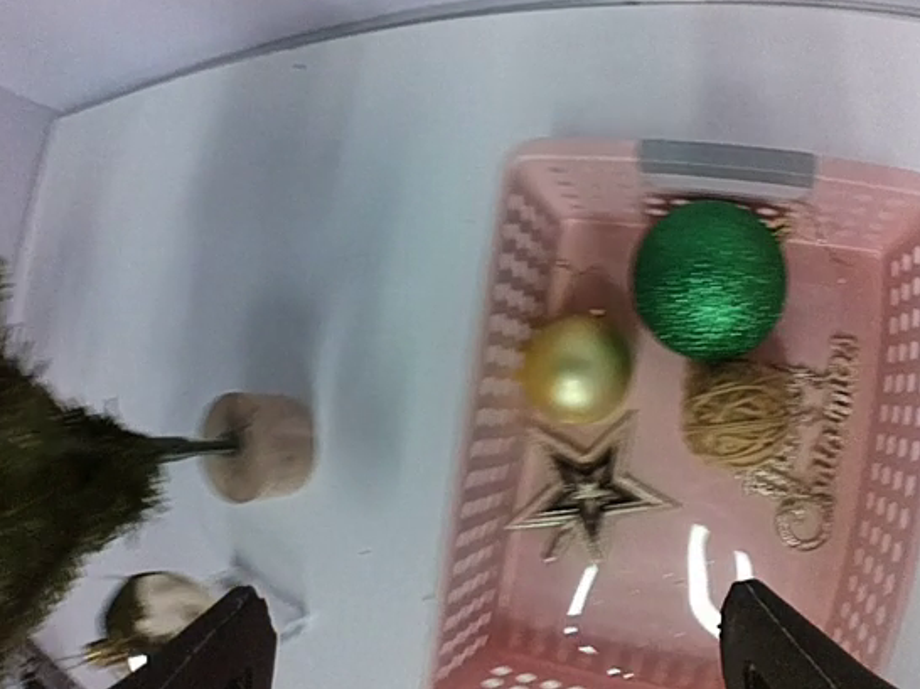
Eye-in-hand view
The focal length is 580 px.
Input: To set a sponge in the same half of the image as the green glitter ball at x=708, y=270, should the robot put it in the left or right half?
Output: right
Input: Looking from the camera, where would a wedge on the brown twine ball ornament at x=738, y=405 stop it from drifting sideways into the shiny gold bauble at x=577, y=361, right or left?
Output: left
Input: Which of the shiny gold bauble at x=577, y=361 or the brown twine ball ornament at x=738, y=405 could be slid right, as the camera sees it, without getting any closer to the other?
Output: the brown twine ball ornament
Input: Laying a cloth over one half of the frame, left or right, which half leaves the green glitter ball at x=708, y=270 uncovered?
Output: left
